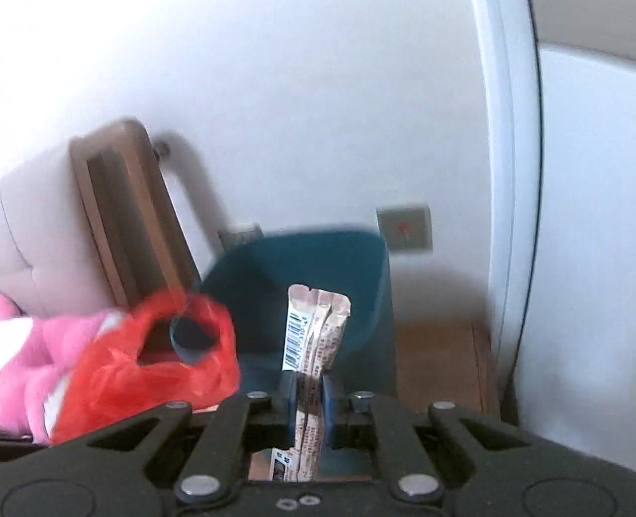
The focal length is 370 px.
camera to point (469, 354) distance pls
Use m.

0.576 metres

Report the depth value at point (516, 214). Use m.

0.454 metres

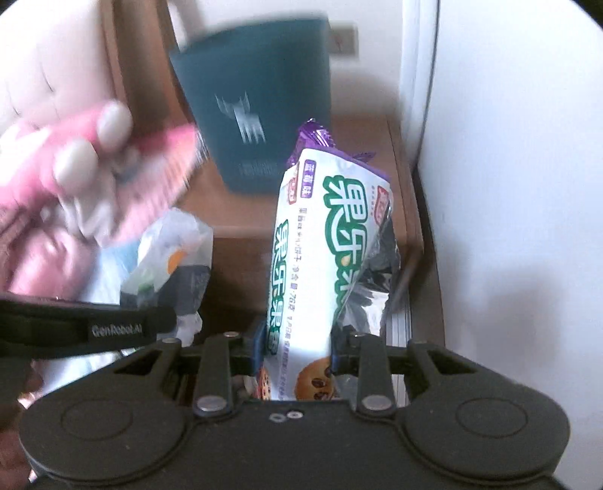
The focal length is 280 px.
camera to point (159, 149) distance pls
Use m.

0.581 metres

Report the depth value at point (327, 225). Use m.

0.114 metres

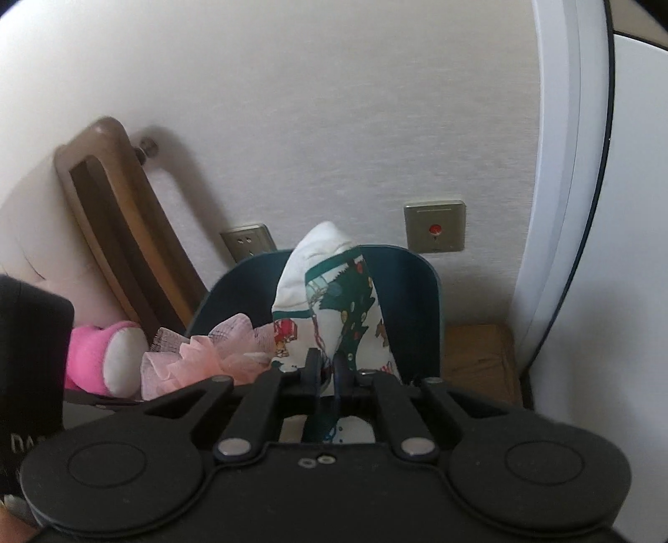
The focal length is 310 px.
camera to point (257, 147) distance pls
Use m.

0.359 metres

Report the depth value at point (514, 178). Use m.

0.319 metres

